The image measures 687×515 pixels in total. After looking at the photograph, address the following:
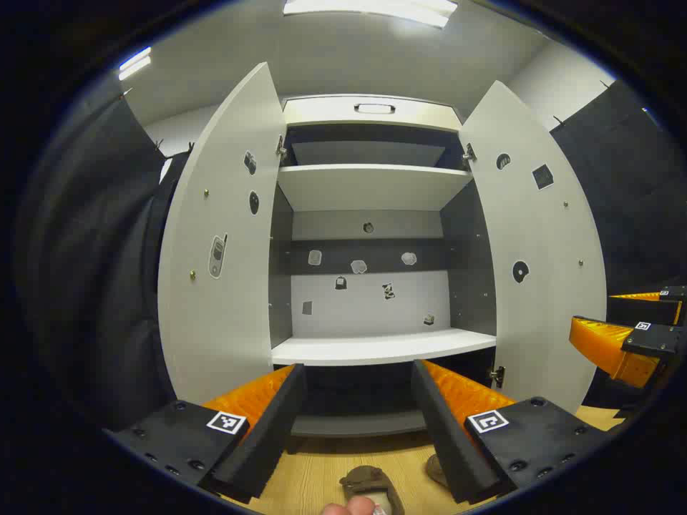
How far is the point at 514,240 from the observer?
342mm

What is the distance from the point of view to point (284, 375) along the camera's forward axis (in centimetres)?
13.3

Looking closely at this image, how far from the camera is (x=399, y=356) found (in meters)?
0.39

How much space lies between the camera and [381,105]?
525 mm

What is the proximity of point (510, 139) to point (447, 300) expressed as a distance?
55.6 cm

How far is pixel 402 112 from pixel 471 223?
1.337ft

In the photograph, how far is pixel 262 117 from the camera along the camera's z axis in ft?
1.15

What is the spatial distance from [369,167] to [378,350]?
18.09 inches

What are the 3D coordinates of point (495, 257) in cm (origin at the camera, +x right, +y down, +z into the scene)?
(32.0, -0.3, 40.8)

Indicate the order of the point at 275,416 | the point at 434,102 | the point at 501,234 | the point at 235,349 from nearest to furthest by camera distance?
1. the point at 275,416
2. the point at 235,349
3. the point at 501,234
4. the point at 434,102

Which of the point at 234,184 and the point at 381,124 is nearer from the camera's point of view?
the point at 234,184

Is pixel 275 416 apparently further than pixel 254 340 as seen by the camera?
No

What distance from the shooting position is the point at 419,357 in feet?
1.28

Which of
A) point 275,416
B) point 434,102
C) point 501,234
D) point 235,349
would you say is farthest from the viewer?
point 434,102

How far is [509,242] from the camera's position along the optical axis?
14.11 inches

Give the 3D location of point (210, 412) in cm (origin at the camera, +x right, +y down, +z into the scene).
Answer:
(-6.1, 7.7, 6.6)

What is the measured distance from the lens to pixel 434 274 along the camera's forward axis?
668 millimetres

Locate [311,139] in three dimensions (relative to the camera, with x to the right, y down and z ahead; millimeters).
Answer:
(-98, -391, 583)

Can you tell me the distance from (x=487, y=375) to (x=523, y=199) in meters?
0.44

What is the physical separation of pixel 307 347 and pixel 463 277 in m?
0.45

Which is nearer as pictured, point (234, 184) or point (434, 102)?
point (234, 184)

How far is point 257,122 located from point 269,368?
52.4 cm

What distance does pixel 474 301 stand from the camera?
0.50 m
